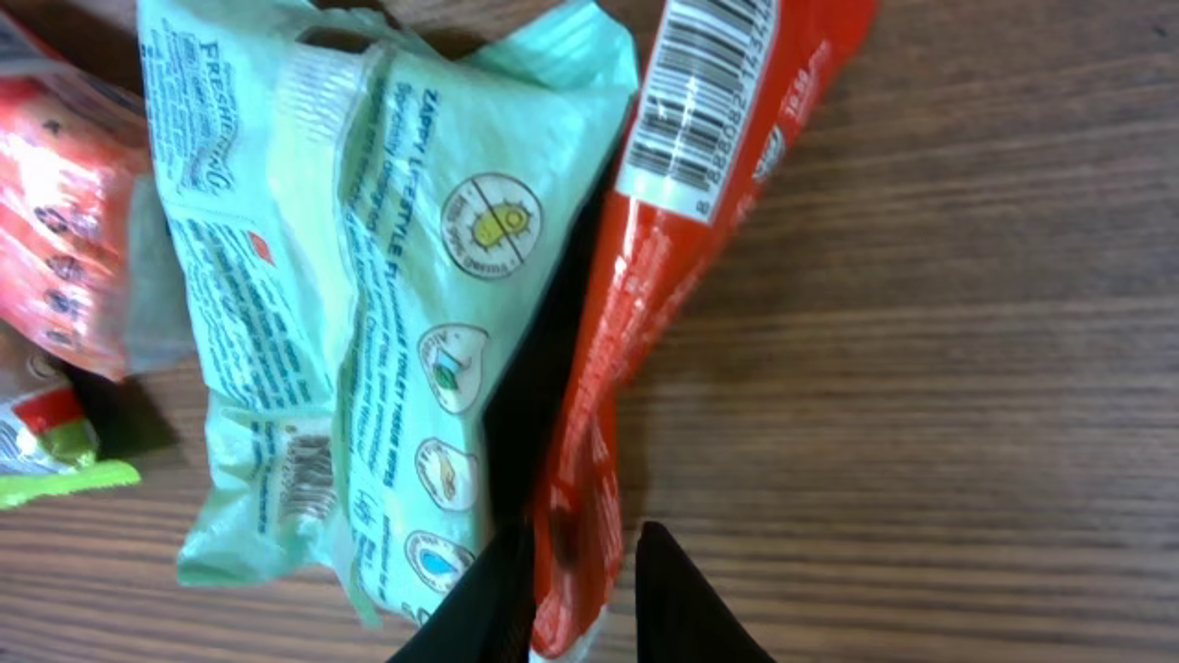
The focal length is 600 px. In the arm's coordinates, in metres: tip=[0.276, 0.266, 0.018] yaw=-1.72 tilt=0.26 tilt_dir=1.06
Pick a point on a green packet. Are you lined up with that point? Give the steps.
Green packet: at (378, 172)
Going straight down, the gripper lands at: (585, 539)
Error right in the picture ≈ -0.023 m
Error up in the picture ≈ 0.058 m
Picture right, in the arm's axes = (cos(yaw), sin(yaw)) = (cos(-1.72), sin(-1.72)) = (-0.149, -0.989)
Picture up, in the arm's axes = (-sin(yaw), cos(yaw)) = (0.989, -0.149)
Move = error right × picture right + error up × picture up = -0.023 × (-0.149, -0.989) + 0.058 × (0.989, -0.149) = (0.061, 0.014) m
Target = tip + move = (0.276, 0.266) + (0.061, 0.014) = (0.337, 0.280) m
Distance to move = √(0.061² + 0.014²) = 0.063 m
Lined up (within 0.02 m)? 0.063 ≥ 0.02, so no
